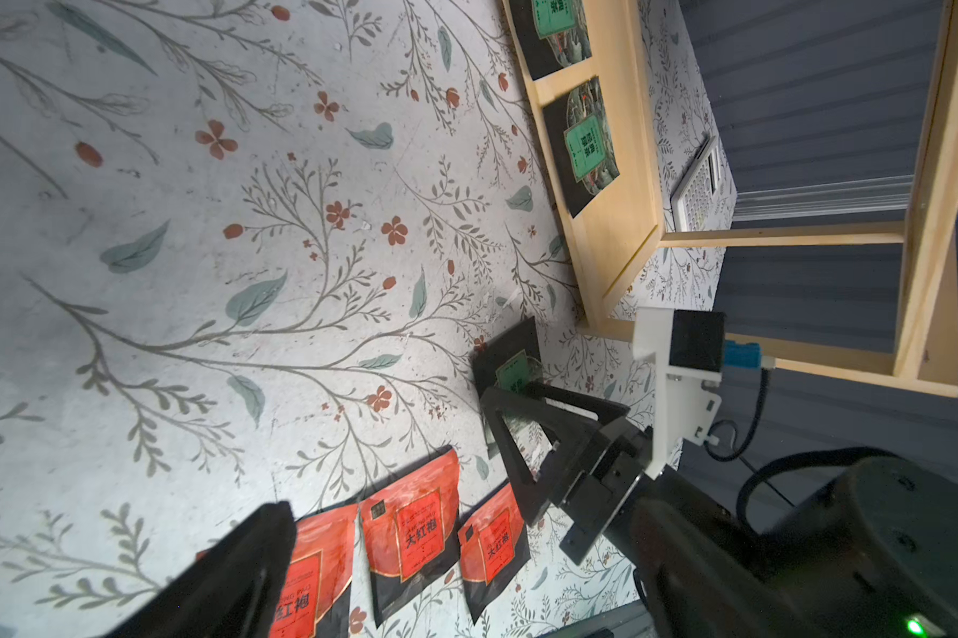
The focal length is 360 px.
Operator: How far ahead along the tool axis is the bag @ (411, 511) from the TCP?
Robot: 9.8cm.
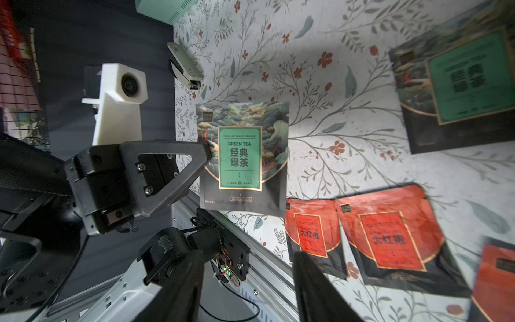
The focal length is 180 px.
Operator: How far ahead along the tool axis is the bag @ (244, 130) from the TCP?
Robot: 7.7cm.
